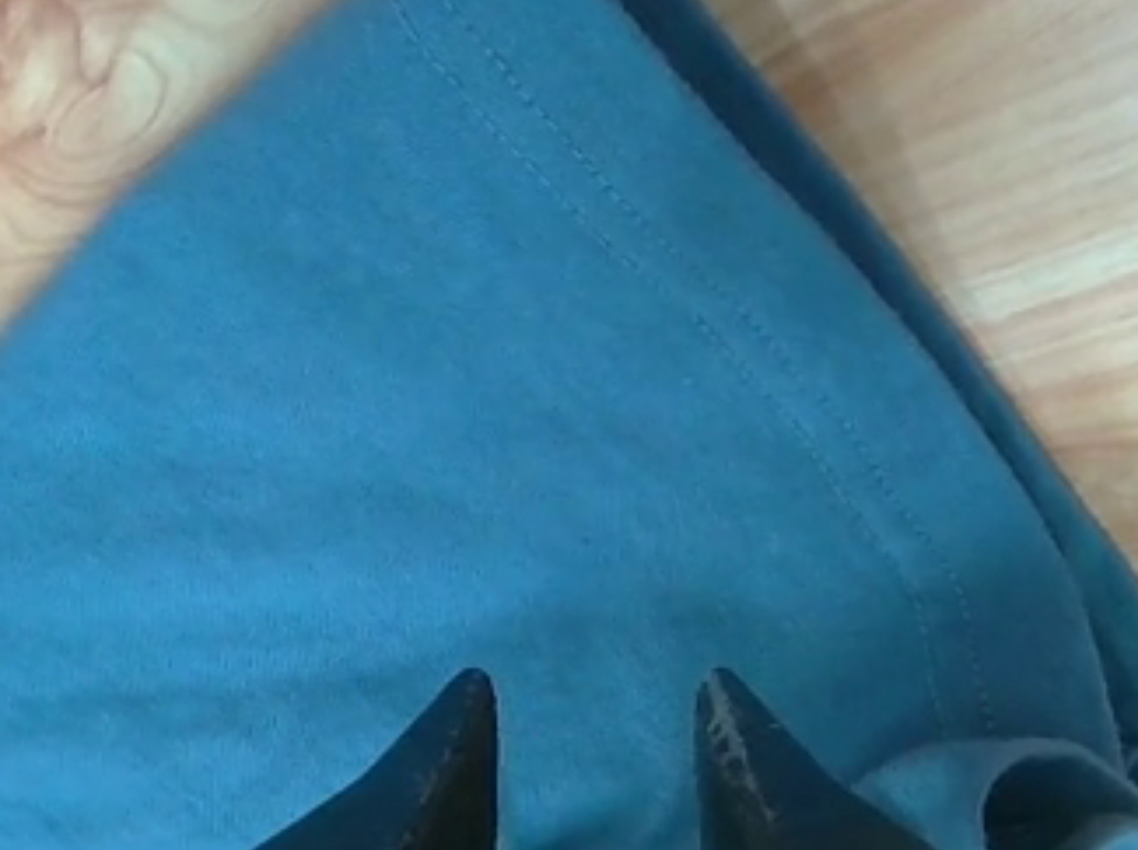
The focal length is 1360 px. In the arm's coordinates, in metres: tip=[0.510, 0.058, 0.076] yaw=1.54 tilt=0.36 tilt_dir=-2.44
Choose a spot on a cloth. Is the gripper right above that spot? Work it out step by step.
Cloth: at (502, 355)
Where the gripper would land: (685, 461)
Error right in the image: about -0.025 m
Error up in the image: about 0.016 m
Image right, in the arm's axes = (cos(yaw), sin(yaw)) = (cos(1.54), sin(1.54)) = (0.031, 1.000)
Image up, in the arm's axes = (-sin(yaw), cos(yaw)) = (-1.000, 0.031)
Move = error right * image right + error up * image up = -0.025 * (0.031, 1.000) + 0.016 * (-1.000, 0.031) = (-0.017, -0.025) m
Target = tip + move = (0.510, 0.058) + (-0.017, -0.025) = (0.493, 0.033) m
Distance to move = sqrt((-0.017)^2 + (-0.025)^2) = 0.030 m
Lined up (within 0.02 m)? 0.030 >= 0.02, so no
